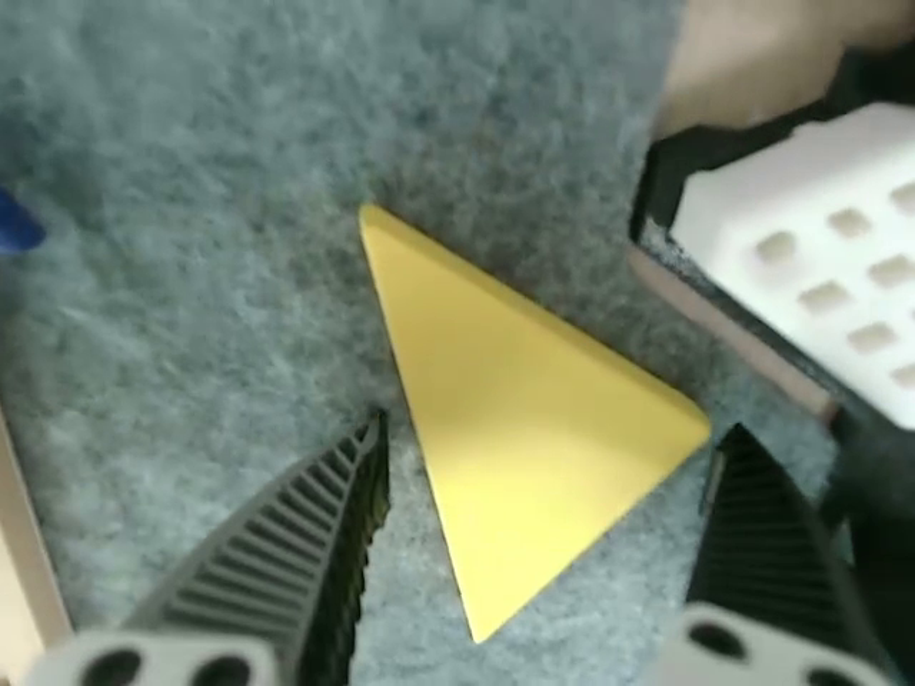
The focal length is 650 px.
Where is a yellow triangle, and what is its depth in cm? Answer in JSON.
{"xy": [529, 422], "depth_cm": 11.5}
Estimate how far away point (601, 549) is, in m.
0.14
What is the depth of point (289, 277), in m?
0.11
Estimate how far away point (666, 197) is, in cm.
9.5
